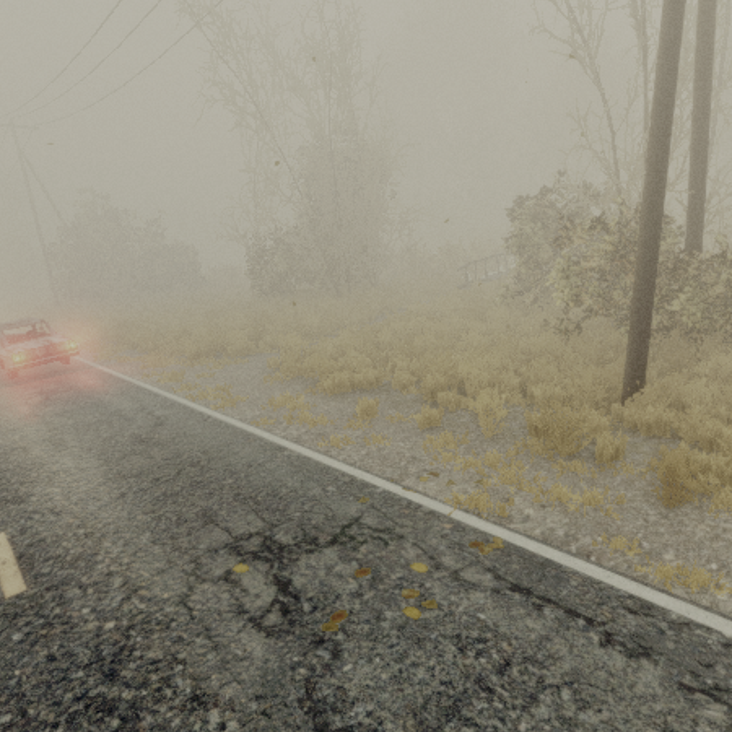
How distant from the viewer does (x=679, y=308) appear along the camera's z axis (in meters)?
8.90

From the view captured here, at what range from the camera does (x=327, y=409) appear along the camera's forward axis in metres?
9.33

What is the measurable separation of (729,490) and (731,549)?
1.04 meters

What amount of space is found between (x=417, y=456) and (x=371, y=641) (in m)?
3.59

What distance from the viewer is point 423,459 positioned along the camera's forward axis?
687 cm

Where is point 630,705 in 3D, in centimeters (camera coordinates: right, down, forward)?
(154, 198, 289)

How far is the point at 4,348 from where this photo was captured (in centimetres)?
1370

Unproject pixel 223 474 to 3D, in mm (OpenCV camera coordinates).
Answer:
(-1859, 1433, 6638)

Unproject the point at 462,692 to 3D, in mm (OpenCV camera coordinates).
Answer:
(601, 2032, 3059)

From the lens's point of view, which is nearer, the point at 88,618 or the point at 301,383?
the point at 88,618

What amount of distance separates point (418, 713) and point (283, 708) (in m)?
0.84

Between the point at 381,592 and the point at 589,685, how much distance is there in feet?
5.28

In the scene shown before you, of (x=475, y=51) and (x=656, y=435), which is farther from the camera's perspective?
(x=475, y=51)

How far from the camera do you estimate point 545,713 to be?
2873 millimetres

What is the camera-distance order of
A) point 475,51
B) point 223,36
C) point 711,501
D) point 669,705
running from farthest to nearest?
point 475,51
point 223,36
point 711,501
point 669,705

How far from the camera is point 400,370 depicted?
10.9 m

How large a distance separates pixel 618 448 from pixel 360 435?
3567 millimetres

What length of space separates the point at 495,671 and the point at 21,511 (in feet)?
19.2

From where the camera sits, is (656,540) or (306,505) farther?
(306,505)

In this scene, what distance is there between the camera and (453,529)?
4.91 meters

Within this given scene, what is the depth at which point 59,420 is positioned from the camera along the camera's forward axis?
9.79 metres

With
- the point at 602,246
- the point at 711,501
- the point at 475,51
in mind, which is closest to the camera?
the point at 711,501
